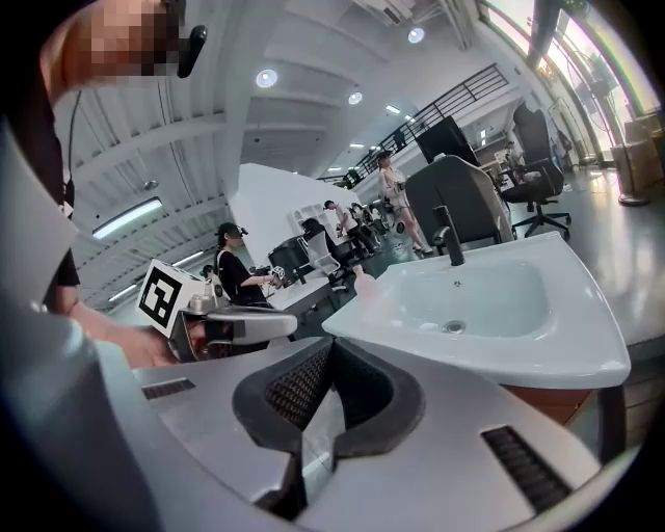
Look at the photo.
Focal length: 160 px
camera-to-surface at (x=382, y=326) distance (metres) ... 0.3
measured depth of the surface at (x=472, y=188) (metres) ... 0.5
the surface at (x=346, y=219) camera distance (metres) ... 3.5
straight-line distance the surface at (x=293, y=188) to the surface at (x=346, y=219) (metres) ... 1.9
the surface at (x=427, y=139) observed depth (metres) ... 1.0
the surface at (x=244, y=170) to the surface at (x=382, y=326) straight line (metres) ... 4.5
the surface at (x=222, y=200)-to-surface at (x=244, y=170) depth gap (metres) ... 0.6
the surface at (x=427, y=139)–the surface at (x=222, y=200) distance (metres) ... 3.6
